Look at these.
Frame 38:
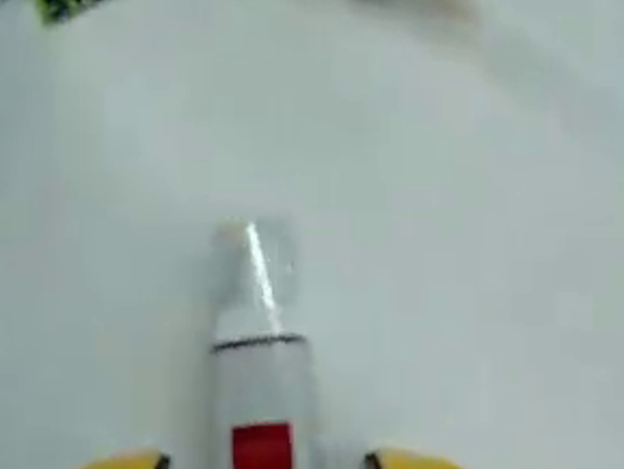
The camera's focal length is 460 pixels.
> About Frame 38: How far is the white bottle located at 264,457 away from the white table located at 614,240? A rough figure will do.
167 millimeters.
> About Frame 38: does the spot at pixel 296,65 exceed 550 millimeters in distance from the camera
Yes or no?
No.
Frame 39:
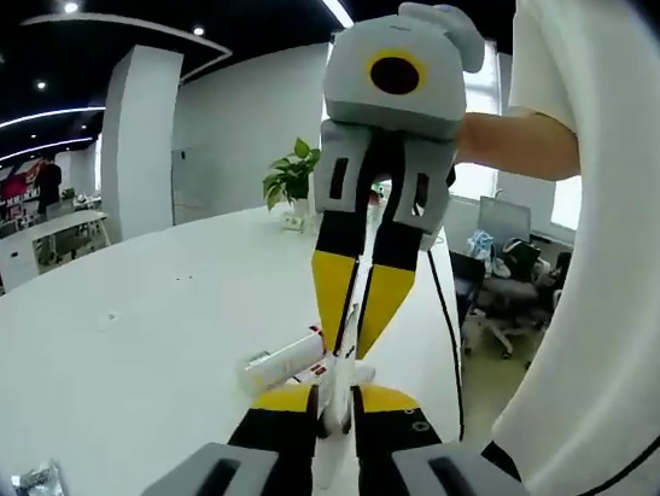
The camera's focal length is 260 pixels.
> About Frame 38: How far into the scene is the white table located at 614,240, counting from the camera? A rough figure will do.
165 millimeters.
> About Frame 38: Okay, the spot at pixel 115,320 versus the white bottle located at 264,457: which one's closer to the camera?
The white bottle located at 264,457.
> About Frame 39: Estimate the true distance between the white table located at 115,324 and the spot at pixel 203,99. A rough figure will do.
3509 millimeters.
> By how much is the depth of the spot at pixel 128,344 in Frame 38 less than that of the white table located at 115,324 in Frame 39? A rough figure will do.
184 millimeters.
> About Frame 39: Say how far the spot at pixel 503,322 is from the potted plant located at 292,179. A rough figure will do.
1619 millimeters.
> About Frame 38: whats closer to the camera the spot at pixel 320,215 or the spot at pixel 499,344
The spot at pixel 499,344.
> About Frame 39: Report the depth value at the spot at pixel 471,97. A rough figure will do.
1853 millimeters.
